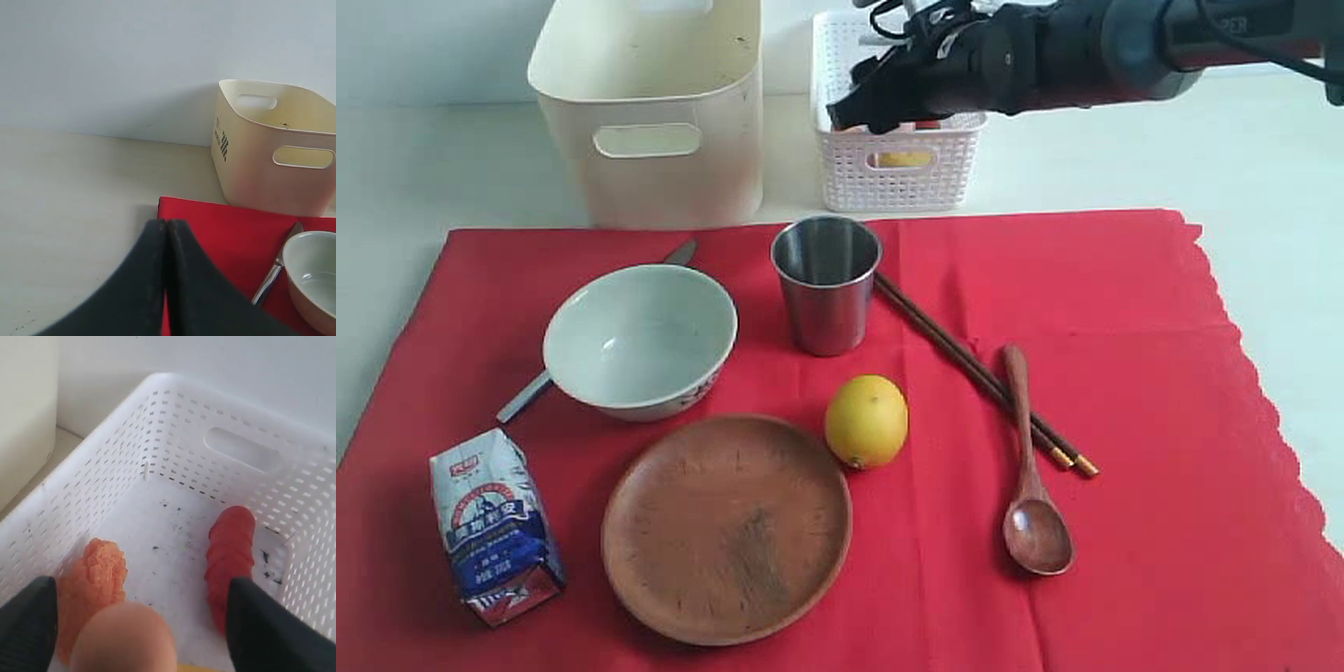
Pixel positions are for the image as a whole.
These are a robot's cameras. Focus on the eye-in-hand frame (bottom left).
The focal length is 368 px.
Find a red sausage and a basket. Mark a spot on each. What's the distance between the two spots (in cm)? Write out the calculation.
Red sausage: at (230, 553), depth ≈ 23.1 cm
Basket: at (254, 456), depth ≈ 24.6 cm
Offset in the image plane ≈ 6.5 cm
Depth offset = 24.6 − 23.1 = 1.5 cm
Total distance = √(offset in the image plane² + depth offset²) = √(6.5² + 1.5²) = 6.7 cm
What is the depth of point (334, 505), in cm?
22.8
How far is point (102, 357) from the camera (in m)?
0.256
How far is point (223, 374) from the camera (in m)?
0.226
